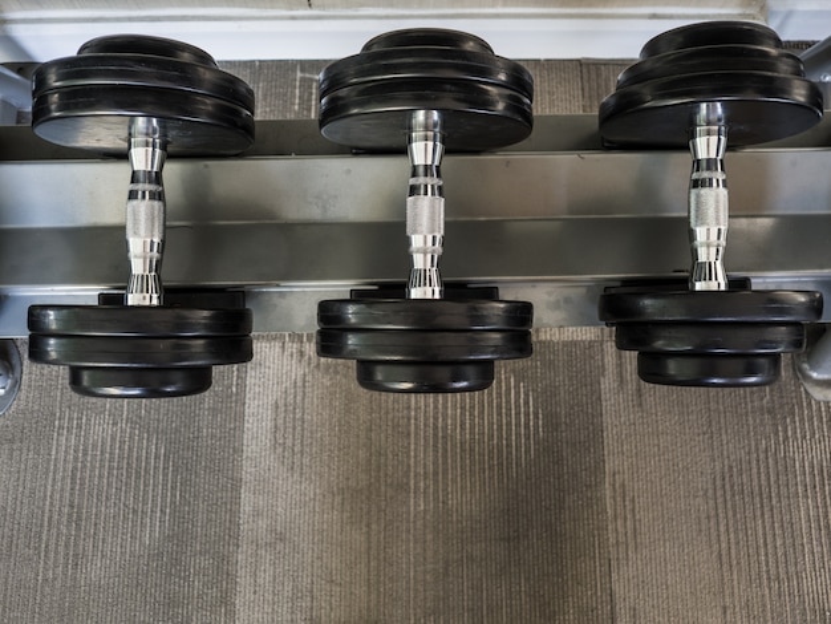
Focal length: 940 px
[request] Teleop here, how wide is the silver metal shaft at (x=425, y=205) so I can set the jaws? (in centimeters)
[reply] 3.0 cm
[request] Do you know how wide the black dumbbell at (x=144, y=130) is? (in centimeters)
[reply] 16.7 cm
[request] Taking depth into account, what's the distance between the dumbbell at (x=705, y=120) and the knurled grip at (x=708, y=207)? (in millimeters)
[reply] 71 mm
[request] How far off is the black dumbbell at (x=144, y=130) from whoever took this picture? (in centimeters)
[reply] 75.6 cm
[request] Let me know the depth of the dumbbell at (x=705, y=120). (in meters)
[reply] 0.761 m
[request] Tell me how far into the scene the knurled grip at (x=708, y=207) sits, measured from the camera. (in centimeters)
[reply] 76.0 cm
